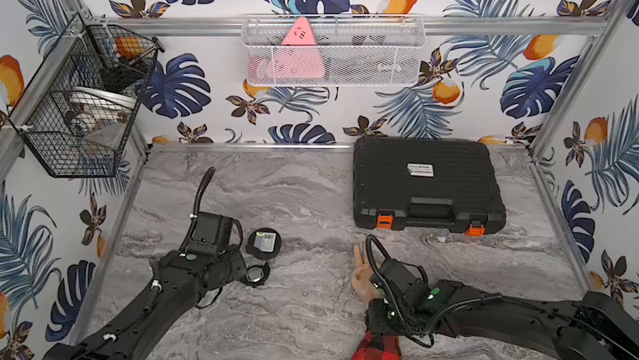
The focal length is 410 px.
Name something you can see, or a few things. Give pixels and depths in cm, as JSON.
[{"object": "round black disc gadget", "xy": [264, 243], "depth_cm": 101.3}, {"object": "pink triangular object", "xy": [299, 50], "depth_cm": 94.1}, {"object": "black wire basket", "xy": [74, 118], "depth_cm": 85.3}, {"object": "black plastic tool case", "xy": [441, 184], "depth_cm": 106.5}]
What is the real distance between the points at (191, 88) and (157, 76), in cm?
9.1
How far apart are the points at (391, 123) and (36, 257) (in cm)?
93.4
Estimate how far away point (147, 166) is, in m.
1.23
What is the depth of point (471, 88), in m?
1.12
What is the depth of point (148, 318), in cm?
50.7
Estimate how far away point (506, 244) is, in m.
1.03
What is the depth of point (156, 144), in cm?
128.3
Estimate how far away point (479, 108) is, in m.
1.18
